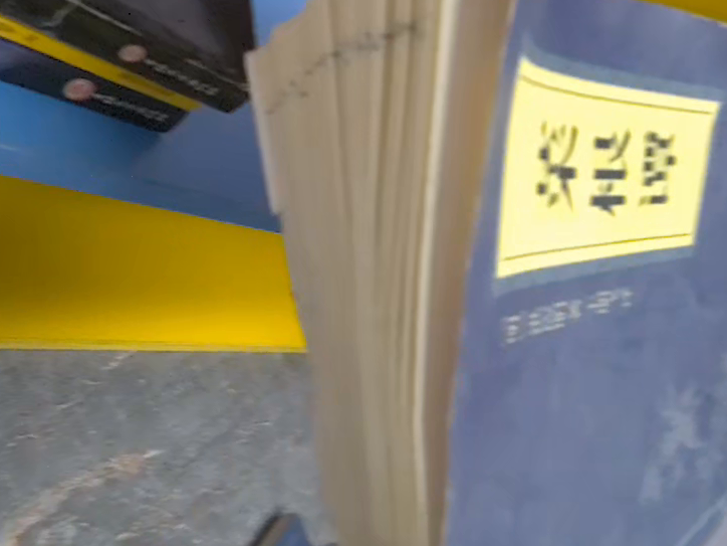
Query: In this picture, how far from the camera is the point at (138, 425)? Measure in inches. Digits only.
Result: 13.3
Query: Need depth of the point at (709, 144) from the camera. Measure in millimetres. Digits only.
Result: 176
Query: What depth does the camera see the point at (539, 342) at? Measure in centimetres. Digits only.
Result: 13.5
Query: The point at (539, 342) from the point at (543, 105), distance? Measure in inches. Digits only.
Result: 1.6
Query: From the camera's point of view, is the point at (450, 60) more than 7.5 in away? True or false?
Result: false
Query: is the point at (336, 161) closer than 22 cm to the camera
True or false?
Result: true
